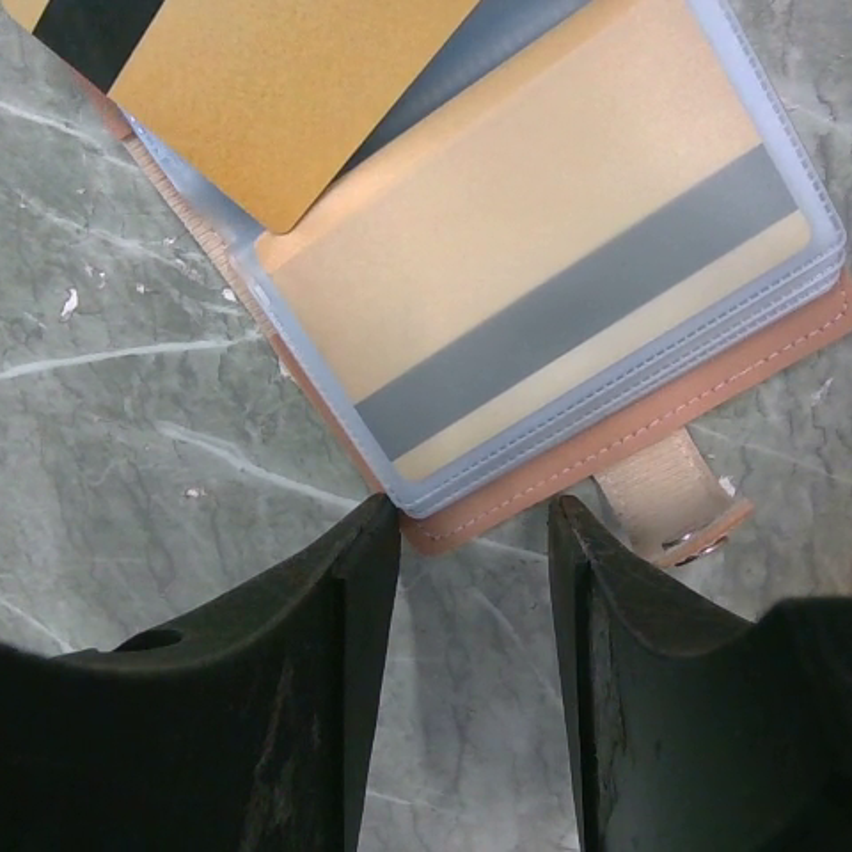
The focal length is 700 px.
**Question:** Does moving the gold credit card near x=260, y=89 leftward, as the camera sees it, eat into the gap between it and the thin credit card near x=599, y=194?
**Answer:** no

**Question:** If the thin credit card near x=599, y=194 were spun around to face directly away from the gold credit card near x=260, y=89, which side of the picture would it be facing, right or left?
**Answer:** right

